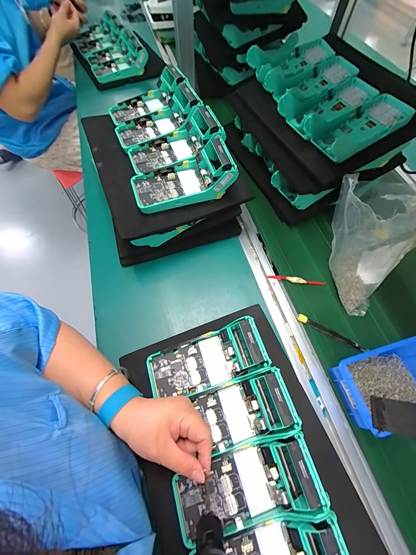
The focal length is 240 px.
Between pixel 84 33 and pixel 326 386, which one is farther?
pixel 84 33

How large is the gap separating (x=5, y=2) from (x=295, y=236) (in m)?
0.97

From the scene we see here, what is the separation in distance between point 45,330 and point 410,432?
1.281ft

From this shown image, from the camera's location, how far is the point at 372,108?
43.3cm

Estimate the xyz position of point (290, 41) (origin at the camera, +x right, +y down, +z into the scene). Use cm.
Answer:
(23.2, -66.5, 67.0)

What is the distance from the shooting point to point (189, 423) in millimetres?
263

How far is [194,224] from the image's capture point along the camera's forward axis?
45.7 centimetres

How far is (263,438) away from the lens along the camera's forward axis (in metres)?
0.31

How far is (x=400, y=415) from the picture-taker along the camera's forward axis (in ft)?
0.63

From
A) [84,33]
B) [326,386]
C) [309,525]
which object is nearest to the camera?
[309,525]

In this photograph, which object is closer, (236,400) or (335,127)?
(236,400)

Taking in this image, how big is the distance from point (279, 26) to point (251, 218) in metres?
0.54

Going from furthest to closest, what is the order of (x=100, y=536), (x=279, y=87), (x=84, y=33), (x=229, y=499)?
1. (x=84, y=33)
2. (x=279, y=87)
3. (x=229, y=499)
4. (x=100, y=536)

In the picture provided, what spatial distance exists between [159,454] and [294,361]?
0.25m

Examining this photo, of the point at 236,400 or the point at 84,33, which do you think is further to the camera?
the point at 84,33

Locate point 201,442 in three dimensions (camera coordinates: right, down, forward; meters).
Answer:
(-0.007, 0.178, 0.263)

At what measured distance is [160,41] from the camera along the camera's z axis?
0.95 m

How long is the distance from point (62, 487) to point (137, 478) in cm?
9.6

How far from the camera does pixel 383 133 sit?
0.41 m

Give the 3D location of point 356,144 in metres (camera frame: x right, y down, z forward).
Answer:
(0.246, -0.221, 0.395)

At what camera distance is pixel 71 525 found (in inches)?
7.76

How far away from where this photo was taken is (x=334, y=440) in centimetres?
36.0

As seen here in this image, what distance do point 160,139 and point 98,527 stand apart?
0.54 metres
